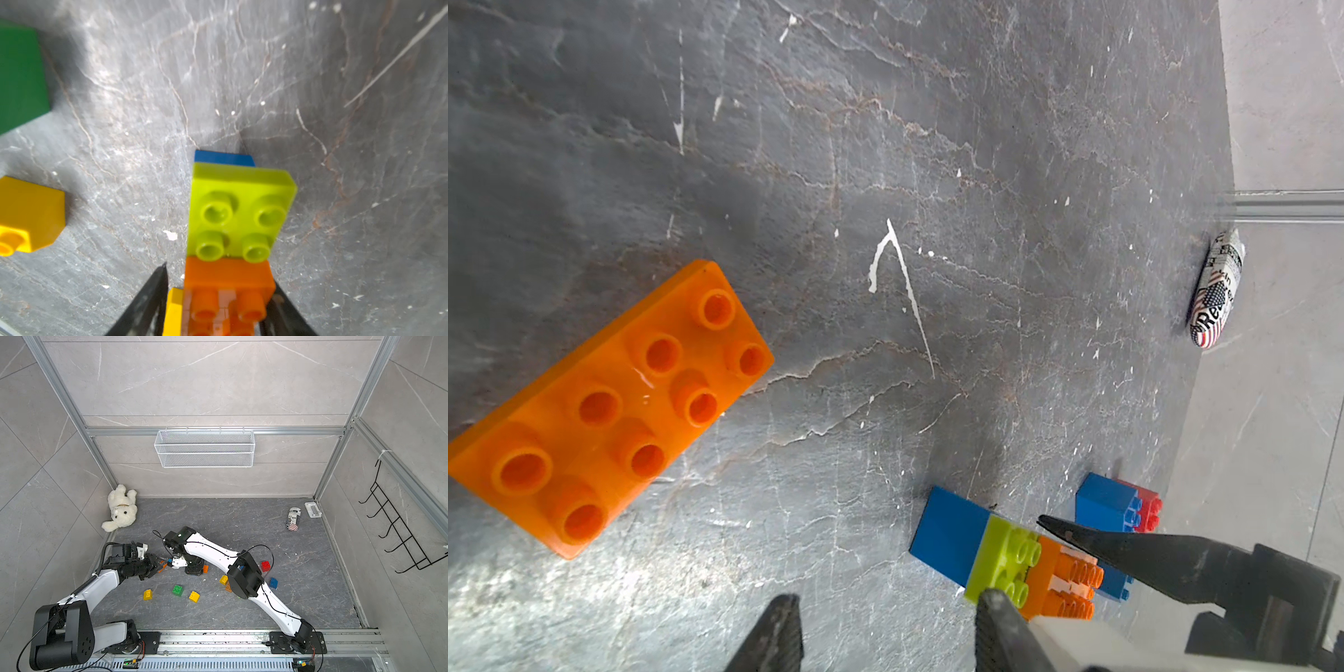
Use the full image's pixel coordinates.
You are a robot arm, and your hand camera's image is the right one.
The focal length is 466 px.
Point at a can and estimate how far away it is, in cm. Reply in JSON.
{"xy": [1216, 288], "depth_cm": 58.3}
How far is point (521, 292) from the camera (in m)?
0.094
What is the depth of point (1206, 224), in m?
0.592
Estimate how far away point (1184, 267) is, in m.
0.526
